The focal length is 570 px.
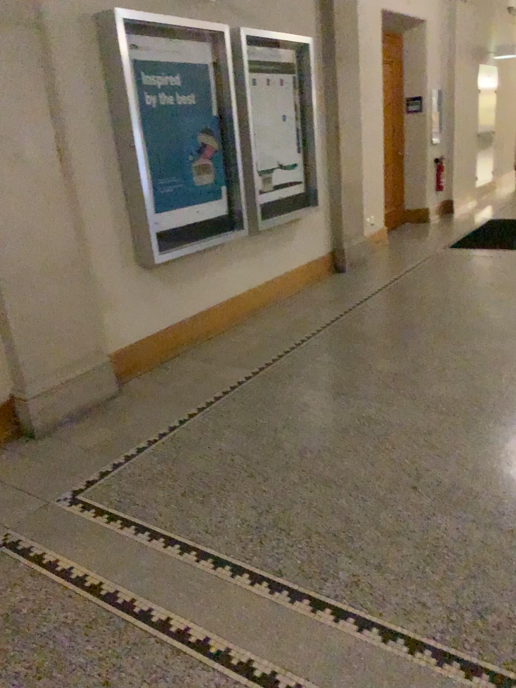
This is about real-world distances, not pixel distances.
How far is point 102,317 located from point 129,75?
1466 millimetres

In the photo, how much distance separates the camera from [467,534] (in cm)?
209

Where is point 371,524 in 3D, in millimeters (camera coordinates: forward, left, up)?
(2199, -441, -725)

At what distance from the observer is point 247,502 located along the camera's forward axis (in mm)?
2402

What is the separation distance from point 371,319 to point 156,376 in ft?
5.76

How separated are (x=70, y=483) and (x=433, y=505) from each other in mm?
1615

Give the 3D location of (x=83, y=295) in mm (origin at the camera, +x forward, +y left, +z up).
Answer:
(3363, 1025, 241)

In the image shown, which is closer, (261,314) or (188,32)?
(188,32)

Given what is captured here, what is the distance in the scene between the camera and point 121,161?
11.6 ft

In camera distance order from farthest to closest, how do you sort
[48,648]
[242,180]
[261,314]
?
[261,314]
[242,180]
[48,648]

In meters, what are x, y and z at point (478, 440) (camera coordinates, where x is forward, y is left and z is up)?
(2.69, -1.05, -0.49)

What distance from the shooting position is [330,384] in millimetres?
3418

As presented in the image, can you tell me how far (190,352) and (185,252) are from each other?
0.72 m

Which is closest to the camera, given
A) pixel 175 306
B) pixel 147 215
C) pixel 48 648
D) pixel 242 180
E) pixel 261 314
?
pixel 48 648

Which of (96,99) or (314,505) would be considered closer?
(314,505)

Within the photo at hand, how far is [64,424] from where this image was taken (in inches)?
127

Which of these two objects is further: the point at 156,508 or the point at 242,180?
the point at 242,180

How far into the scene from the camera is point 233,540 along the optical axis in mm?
2174

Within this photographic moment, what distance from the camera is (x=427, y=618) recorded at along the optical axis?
176 cm

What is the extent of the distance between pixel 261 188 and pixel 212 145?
703 millimetres

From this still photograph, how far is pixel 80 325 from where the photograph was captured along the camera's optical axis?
11.0 feet

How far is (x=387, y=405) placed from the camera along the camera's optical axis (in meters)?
3.10

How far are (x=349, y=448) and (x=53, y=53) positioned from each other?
8.53ft
